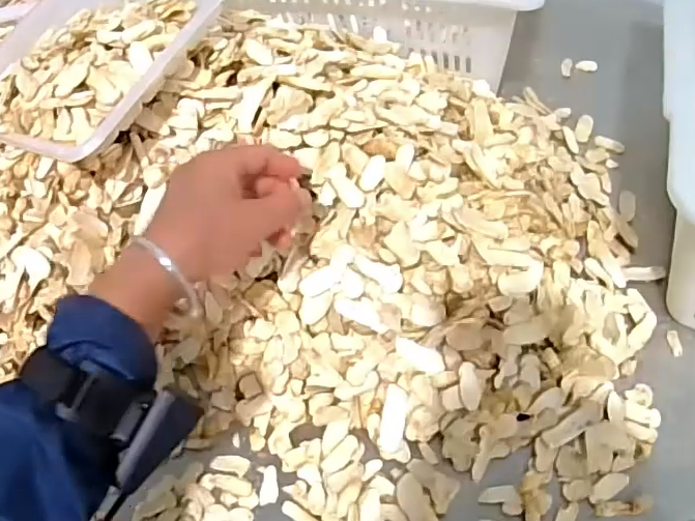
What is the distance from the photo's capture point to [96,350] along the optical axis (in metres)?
0.326

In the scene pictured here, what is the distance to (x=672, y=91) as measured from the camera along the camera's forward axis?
0.448 m

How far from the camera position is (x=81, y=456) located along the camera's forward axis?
31.2 centimetres

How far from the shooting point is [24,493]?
282 millimetres

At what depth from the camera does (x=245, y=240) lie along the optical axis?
38.6 centimetres
